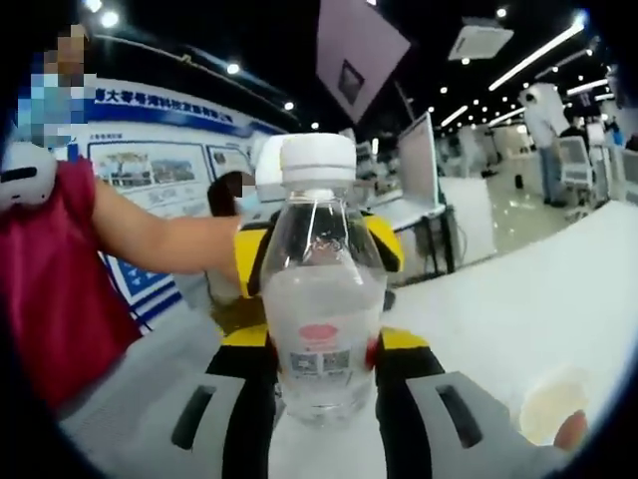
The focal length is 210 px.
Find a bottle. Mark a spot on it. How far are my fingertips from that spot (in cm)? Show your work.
Where the fingertips would meet: at (340, 321), depth ≈ 12.8 cm
Bottle: at (324, 278), depth ≈ 7.3 cm
Forward = object depth - fingertip depth = 7.3 - 12.8 = -5.5 cm
Right of the fingertips ≈ -1.1 cm
Down from the fingertips ≈ -4.0 cm
Distance = √(forward² + right² + down²) = √((-5.5)² + (-1.1)² + (-4.0)²) = 6.9 cm
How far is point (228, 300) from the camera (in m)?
0.718
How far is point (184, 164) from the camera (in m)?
1.451
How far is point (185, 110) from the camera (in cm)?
149.3
